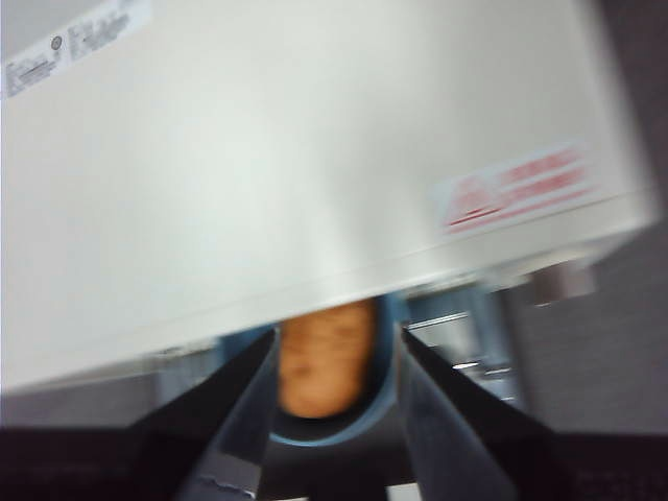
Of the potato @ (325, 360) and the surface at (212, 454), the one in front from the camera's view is the surface at (212, 454).
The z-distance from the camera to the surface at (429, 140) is 19.0 centimeters.
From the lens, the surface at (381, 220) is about 19.4 centimeters away.
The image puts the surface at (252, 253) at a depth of 21.4 centimeters.
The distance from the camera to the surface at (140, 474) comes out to 5.3 centimeters.
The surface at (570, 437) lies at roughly 5.9 centimeters from the camera.
